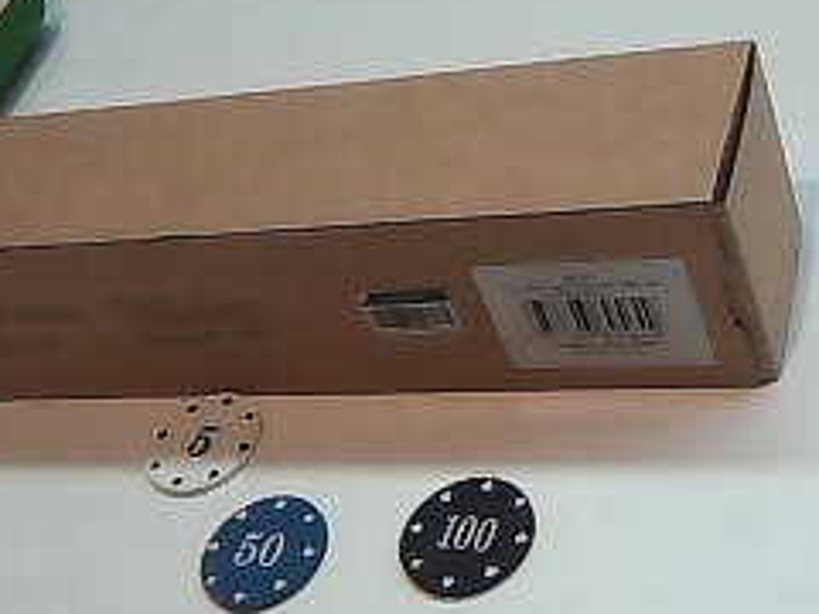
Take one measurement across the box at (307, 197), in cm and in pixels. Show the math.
Physical size ≈ 9.0 cm
Edge pixels: (297, 90), (327, 392)
Size in pixels = √((327 - 297)² + (392 - 90)²) = 303 px
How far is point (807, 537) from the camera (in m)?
0.387
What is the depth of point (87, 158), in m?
0.475
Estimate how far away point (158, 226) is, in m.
0.441
